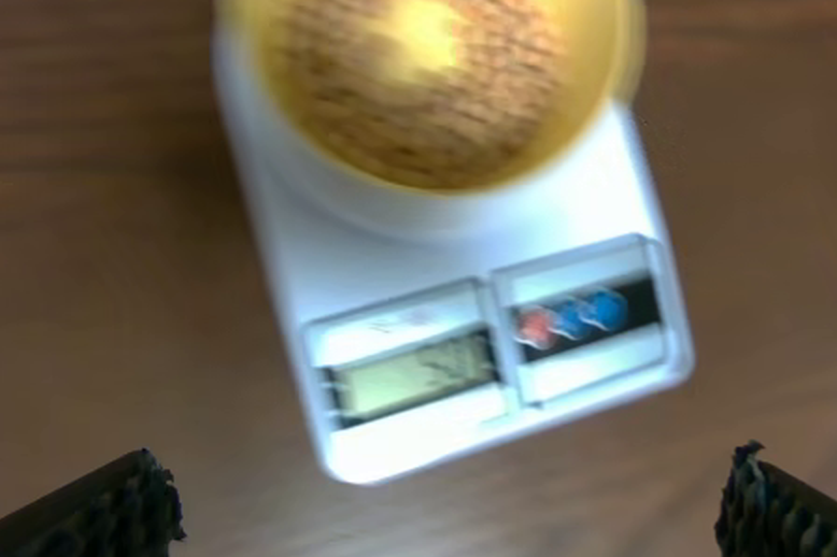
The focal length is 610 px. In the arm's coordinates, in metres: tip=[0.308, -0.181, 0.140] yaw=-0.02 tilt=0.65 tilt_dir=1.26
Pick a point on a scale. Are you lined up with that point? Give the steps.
Scale: at (471, 337)
Spot straight below the gripper: (374, 431)
Gap right in the image ≈ 0.035 m
Gap up in the image ≈ 0.036 m
Image right, in the arm's axes = (cos(yaw), sin(yaw)) = (cos(-0.02), sin(-0.02)) = (1.000, -0.020)
Image up, in the arm's axes = (-sin(yaw), cos(yaw)) = (0.020, 1.000)
Move = gap right · image right + gap up · image up = 0.035 · (1.000, -0.020) + 0.036 · (0.020, 1.000) = (0.036, 0.035) m
Target = tip + move = (0.308, -0.181) + (0.036, 0.035) = (0.344, -0.146) m
Distance to move = √(0.036² + 0.035²) = 0.050 m
Lined up (within 0.02 m)? 0.050 ≥ 0.02, so no
